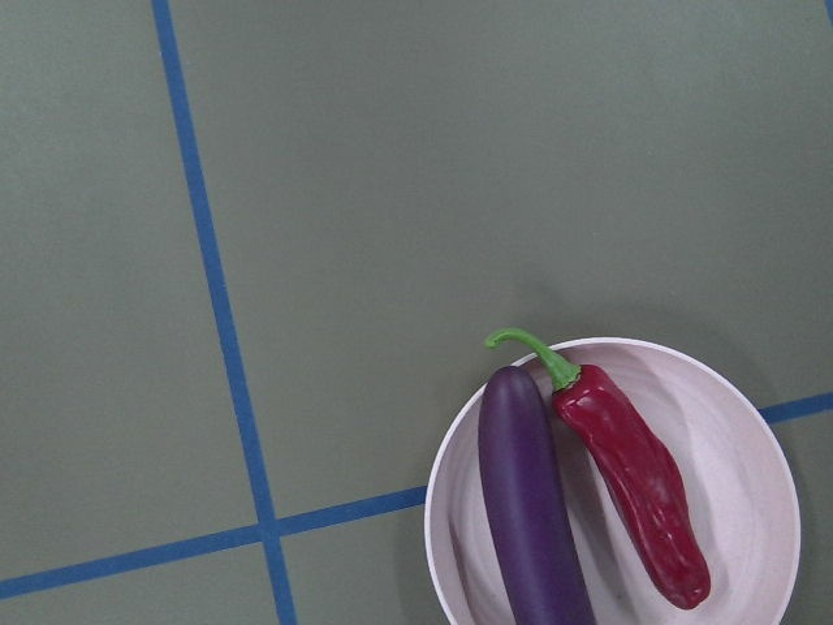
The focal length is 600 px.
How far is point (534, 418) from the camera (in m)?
0.30
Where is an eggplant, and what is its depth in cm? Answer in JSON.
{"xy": [530, 530], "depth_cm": 29.1}
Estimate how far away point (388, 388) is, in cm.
35.4
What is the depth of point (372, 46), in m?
0.37
